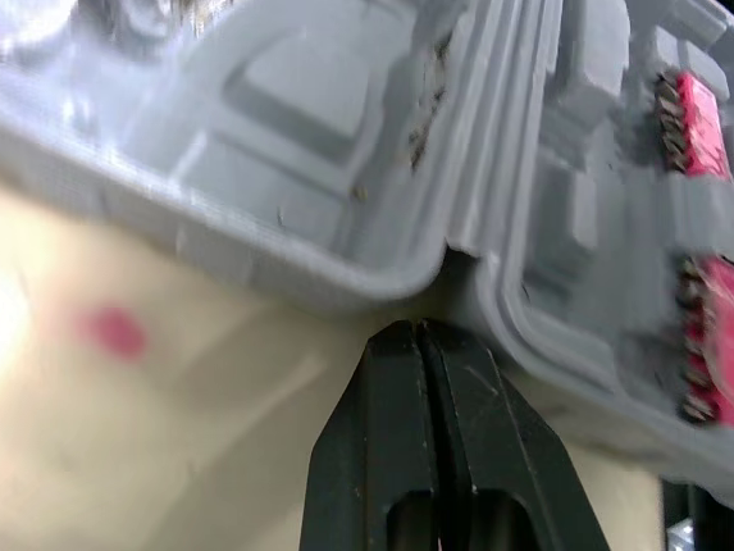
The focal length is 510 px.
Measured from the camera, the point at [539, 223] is 115 mm away.
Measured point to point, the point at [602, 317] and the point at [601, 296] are 5 mm apart.
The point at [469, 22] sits 120 mm from the camera.
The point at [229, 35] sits 101 mm from the camera.
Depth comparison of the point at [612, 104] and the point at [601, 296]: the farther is the point at [612, 104].
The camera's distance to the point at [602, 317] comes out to 114 mm.
